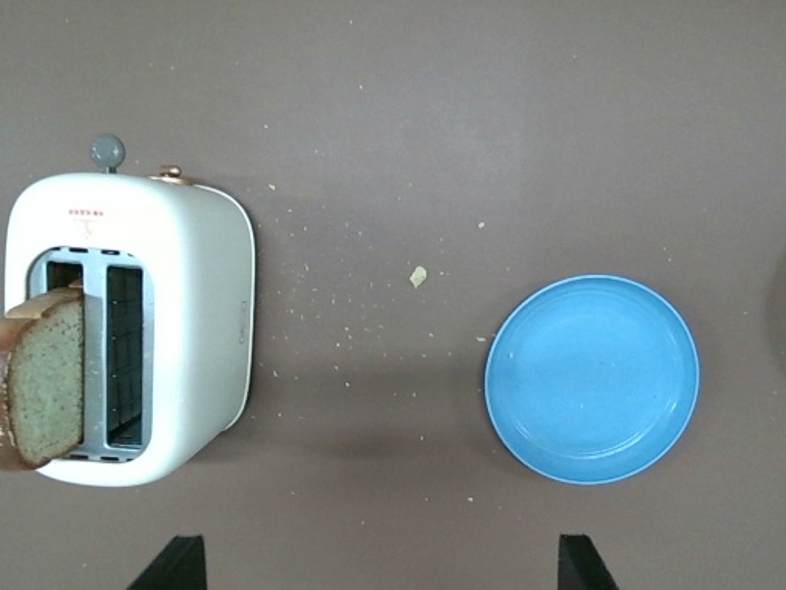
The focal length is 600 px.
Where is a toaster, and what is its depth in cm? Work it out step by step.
Location: (158, 246)
Edges: (130, 176), (130, 484)
Apparent size = 484 - 176 = 308 px
Physical size ~ 21.4 cm
Distance from the camera = focal length * physical size / apparent size = 600 * 21.4 / 308 = 41.7 cm
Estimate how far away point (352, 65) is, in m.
0.537
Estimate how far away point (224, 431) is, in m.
0.586
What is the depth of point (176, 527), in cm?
60.1
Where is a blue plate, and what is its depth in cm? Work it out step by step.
Location: (593, 360)
Edges: (485, 379), (698, 379)
Apparent size = 698 - 485 = 213 px
Physical size ~ 19.7 cm
Distance from the camera = focal length * physical size / apparent size = 600 * 19.7 / 213 = 55.5 cm
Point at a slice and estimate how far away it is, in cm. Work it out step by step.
Location: (31, 349)
Edges: (28, 300), (28, 468)
Apparent size = 468 - 300 = 168 px
Physical size ~ 10.4 cm
Distance from the camera = focal length * physical size / apparent size = 600 * 10.4 / 168 = 37.1 cm
